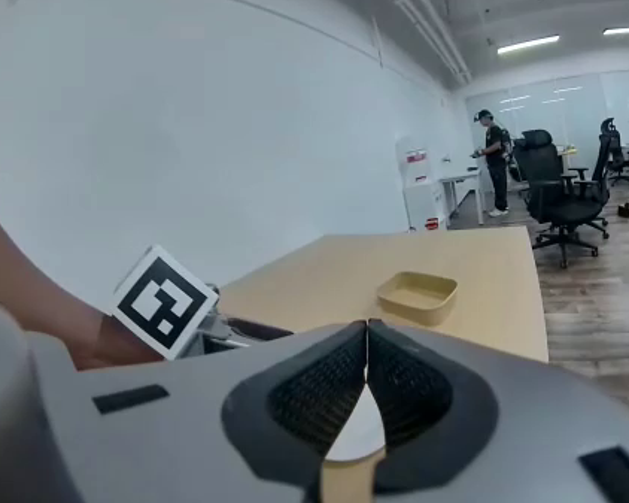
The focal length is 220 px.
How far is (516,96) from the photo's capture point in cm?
251.8

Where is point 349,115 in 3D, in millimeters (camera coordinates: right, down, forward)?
(208, -927, 1353)

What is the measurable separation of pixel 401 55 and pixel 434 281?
285.5 cm

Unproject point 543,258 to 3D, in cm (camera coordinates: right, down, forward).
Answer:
(186.4, 15.9, 128.4)

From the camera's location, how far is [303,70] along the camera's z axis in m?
1.060

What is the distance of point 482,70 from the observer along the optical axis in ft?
8.932

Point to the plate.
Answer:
(359,429)

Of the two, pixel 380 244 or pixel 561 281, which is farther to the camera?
pixel 561 281

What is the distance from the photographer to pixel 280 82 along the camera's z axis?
982 millimetres

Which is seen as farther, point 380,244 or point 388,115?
point 388,115

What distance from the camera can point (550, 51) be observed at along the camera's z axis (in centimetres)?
160.4

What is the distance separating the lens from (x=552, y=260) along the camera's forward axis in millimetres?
1212

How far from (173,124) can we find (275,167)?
18.49 inches

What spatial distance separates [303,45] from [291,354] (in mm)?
1571

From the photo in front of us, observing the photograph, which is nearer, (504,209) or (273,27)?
(273,27)

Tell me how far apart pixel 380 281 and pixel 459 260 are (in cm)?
23.6

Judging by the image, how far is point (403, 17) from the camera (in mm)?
1954

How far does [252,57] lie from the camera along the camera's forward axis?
0.857 m
